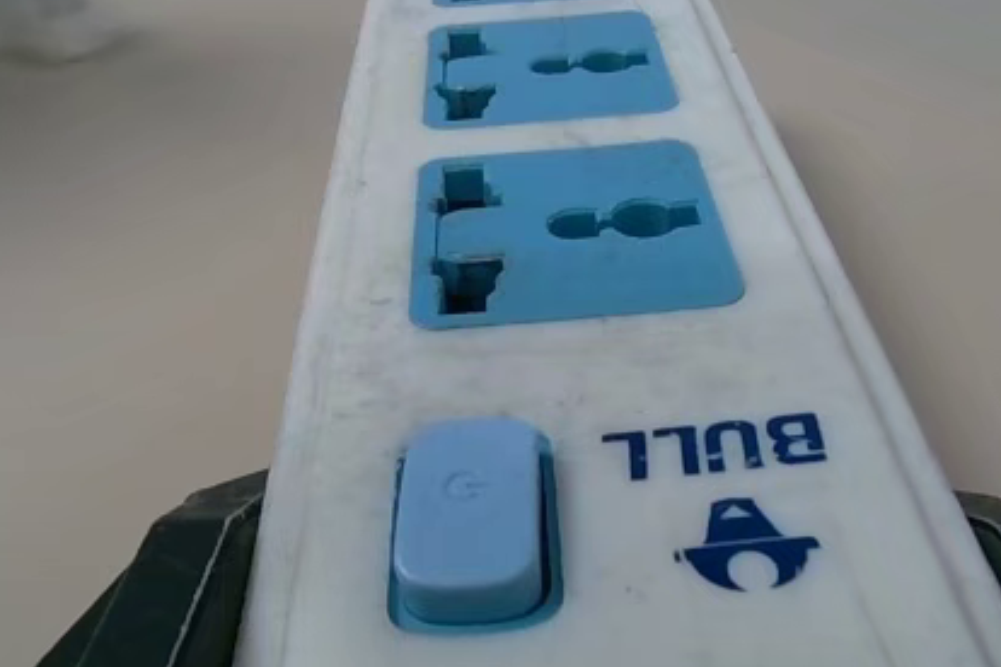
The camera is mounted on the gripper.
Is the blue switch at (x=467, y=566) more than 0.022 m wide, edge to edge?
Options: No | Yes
No
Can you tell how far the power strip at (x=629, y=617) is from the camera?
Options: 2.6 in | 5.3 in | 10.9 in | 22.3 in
2.6 in
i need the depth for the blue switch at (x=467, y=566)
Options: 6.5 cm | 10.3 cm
6.5 cm
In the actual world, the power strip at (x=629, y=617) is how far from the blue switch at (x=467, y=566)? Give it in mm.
12 mm
